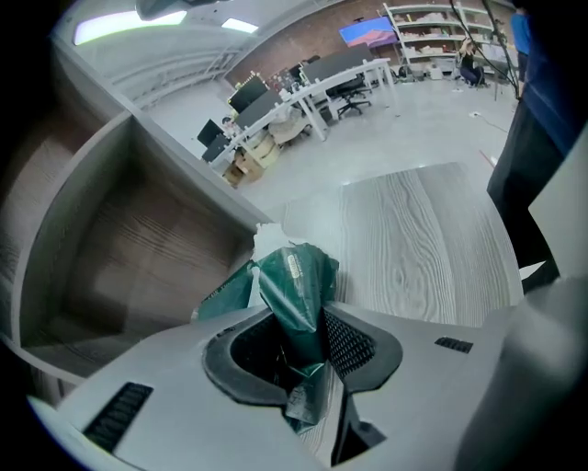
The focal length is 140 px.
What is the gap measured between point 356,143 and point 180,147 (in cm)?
200.6

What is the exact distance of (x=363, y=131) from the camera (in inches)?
62.26

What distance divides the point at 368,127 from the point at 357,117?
1.787 ft

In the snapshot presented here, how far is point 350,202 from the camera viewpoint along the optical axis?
7.87 inches

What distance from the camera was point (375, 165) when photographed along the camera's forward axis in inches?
47.97

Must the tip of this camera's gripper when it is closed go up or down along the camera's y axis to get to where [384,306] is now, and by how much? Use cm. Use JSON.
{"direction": "down", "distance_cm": 2.0}

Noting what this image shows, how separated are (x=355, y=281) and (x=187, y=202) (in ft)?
1.007

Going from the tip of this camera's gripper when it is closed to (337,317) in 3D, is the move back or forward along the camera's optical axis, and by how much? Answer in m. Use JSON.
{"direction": "back", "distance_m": 0.031}

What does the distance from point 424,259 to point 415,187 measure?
0.103m

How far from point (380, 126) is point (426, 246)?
2.223 metres

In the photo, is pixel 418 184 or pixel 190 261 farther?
pixel 190 261

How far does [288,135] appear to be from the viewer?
2289mm

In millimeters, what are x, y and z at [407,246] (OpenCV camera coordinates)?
(122, 13, 130)

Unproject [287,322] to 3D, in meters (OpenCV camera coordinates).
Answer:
(-0.007, 0.061, 0.086)

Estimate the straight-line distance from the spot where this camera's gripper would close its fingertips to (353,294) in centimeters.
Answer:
6.2

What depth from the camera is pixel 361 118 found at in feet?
5.796

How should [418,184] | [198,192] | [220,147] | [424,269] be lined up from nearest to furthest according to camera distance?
1. [424,269]
2. [418,184]
3. [198,192]
4. [220,147]

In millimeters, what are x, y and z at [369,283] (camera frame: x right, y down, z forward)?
(78, 54, 135)

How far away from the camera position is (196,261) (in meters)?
0.235

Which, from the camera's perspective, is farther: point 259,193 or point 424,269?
point 259,193

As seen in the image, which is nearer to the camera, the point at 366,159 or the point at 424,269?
the point at 424,269

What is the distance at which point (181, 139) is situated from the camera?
2061 millimetres

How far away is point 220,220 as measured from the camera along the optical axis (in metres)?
0.265

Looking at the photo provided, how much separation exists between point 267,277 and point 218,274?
0.231 metres

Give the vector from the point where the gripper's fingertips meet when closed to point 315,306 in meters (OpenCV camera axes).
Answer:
(0.004, -0.003, -0.021)

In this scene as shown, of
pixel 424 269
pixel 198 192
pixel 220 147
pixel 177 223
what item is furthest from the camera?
pixel 220 147

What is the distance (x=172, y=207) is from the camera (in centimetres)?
20.4
